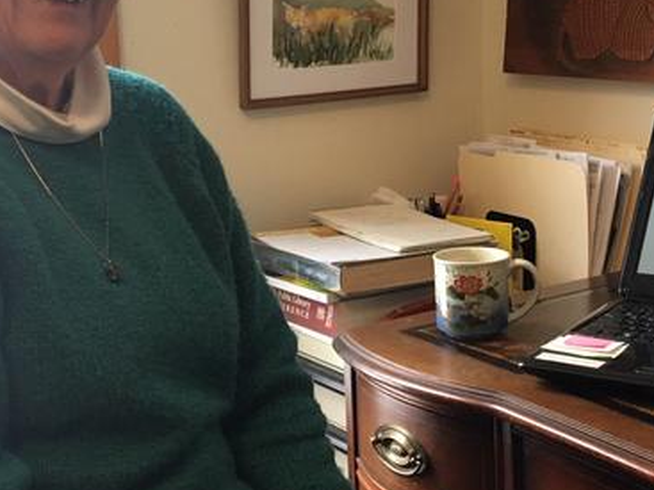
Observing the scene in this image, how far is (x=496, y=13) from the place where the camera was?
2020 millimetres

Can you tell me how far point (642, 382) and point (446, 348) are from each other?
29 cm

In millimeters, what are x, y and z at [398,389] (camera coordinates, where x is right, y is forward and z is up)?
(80, 1320, -160)

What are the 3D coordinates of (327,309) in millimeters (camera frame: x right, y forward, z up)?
(1, 1647, -88)

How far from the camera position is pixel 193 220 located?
1.25 metres

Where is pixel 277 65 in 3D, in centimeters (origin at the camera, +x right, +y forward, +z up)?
(-8, 185, 28)

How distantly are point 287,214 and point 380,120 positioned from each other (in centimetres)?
23

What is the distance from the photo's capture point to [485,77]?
6.79ft

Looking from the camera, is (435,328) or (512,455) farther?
(435,328)

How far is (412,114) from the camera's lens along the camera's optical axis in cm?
202

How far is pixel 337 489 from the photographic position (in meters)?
1.25

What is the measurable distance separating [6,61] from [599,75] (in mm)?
980

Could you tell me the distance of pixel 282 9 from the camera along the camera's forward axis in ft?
6.01

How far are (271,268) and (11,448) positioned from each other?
75 cm

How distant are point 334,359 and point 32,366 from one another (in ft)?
2.21

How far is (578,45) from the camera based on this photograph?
182 centimetres

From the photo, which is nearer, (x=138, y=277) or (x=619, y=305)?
(x=138, y=277)

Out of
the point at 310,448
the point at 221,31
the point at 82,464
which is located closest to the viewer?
the point at 82,464

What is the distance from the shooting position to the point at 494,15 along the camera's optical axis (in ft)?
6.64

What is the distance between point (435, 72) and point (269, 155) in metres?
0.35

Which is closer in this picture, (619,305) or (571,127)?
(619,305)

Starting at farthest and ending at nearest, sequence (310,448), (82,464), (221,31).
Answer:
(221,31), (310,448), (82,464)

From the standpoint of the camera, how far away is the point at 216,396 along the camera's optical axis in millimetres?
1197
